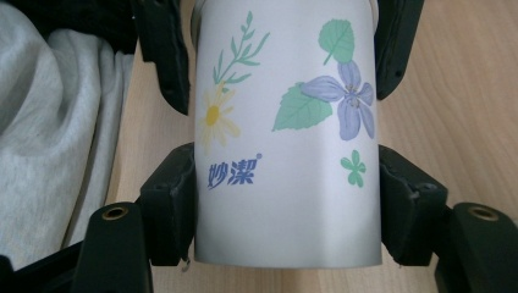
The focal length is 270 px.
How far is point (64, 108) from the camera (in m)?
0.195
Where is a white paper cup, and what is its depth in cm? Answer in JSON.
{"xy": [286, 143], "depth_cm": 6.7}
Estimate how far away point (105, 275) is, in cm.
4.9
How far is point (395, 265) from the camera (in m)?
0.156
